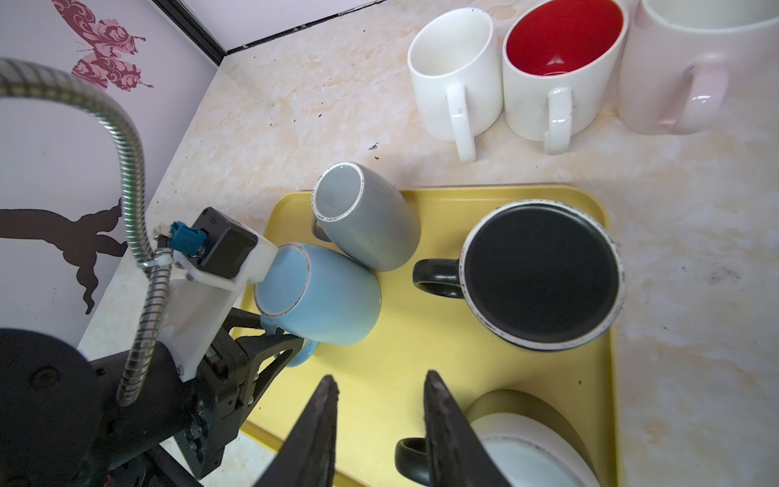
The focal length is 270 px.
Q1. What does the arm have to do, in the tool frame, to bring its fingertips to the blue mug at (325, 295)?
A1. 4.5 centimetres to the left / 5.0 centimetres down / 11.3 centimetres forward

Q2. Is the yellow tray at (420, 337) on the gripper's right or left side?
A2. Right

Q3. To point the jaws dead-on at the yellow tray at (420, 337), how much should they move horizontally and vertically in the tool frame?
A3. 3.7 centimetres to the right / 11.0 centimetres down

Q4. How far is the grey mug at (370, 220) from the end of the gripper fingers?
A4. Approx. 14.6 centimetres

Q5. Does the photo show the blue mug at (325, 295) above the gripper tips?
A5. Yes

